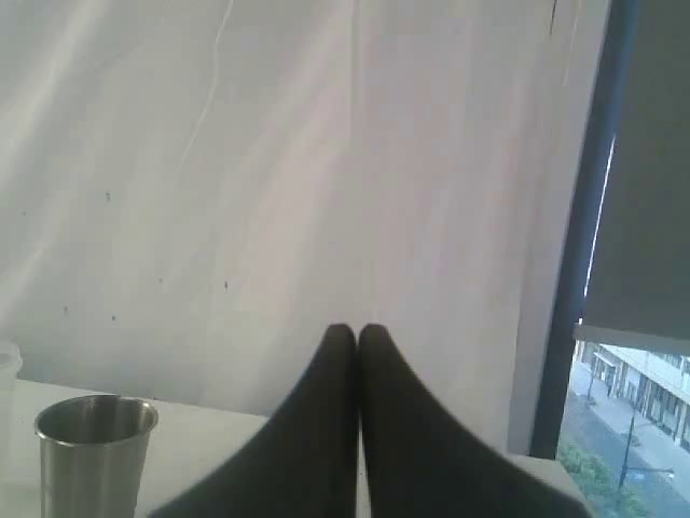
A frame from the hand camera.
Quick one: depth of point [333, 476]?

6.3 centimeters.

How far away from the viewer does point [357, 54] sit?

78.0 centimeters.

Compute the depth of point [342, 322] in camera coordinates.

81.8 centimeters.

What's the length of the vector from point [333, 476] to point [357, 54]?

77.5 centimeters.

